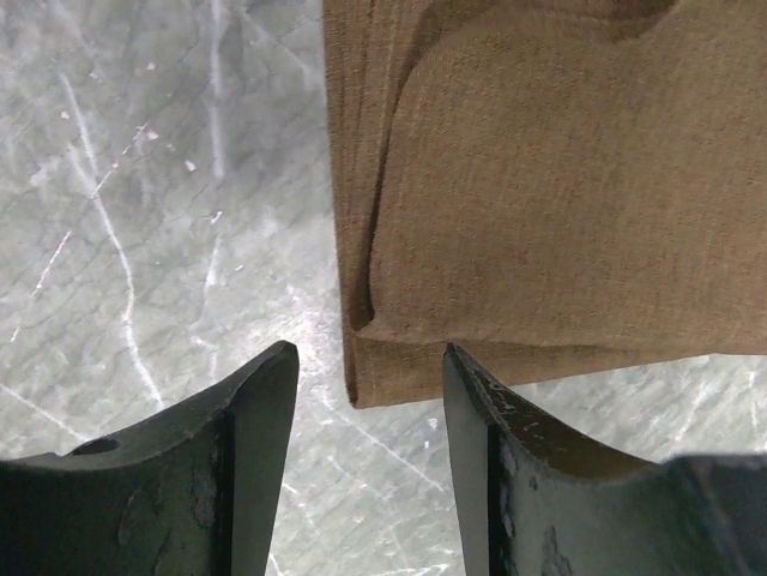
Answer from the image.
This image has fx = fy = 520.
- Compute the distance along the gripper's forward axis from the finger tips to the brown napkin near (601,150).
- 10.8 centimetres or so.
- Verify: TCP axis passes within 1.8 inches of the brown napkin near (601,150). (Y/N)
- N
